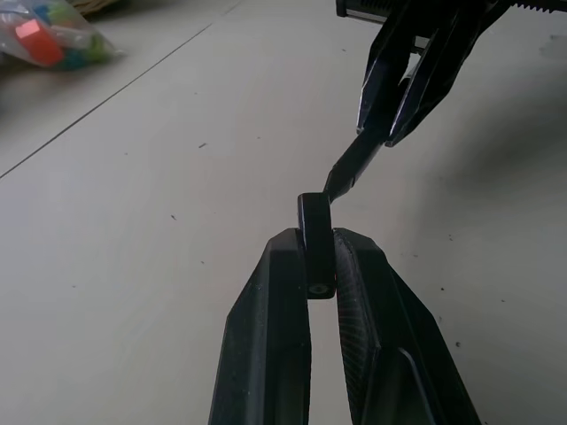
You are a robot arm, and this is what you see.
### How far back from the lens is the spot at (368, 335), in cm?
About 6.2 cm.

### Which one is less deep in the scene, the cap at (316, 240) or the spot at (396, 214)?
The cap at (316, 240).

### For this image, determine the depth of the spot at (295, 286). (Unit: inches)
About 2.7 in.

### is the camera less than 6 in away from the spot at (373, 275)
Yes.

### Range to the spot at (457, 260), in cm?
About 13.8 cm.

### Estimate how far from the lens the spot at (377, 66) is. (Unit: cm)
About 14.1 cm.

